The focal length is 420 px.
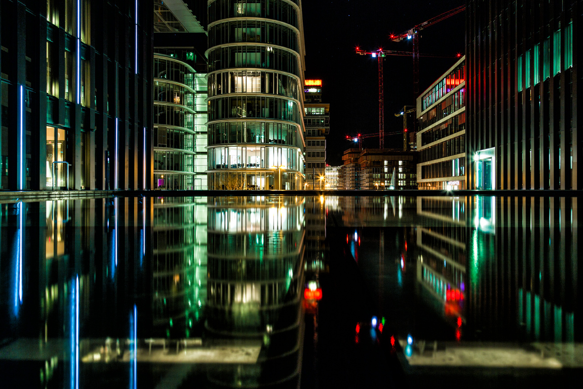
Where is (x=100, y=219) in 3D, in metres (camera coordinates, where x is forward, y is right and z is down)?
(6.11, -2.71, 0.35)

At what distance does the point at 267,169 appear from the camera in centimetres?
5965

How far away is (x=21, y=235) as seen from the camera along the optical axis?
406cm

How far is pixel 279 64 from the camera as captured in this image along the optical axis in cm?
5988

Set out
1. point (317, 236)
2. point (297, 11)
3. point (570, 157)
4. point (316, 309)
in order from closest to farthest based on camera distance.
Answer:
point (316, 309)
point (317, 236)
point (570, 157)
point (297, 11)

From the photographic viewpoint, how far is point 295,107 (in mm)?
63970

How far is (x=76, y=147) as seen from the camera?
23.9 m

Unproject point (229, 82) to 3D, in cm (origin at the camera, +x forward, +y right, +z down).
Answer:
(5911, -865, -1575)

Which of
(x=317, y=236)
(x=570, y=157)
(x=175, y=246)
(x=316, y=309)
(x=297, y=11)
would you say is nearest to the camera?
(x=316, y=309)

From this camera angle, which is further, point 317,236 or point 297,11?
point 297,11

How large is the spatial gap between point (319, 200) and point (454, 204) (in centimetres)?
542

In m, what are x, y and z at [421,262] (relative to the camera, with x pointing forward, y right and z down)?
(2.38, 0.75, 0.39)

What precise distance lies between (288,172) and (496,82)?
3022 cm

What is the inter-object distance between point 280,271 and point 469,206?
9439mm

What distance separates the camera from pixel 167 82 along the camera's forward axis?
194 feet

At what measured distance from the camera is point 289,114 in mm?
61800

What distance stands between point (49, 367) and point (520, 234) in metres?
3.92

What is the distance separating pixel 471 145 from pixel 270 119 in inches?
1082

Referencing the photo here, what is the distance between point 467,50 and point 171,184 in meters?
44.4

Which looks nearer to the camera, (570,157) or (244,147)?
(570,157)

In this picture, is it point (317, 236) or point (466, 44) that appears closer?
point (317, 236)

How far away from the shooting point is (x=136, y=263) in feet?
7.76

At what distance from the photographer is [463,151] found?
6355 centimetres
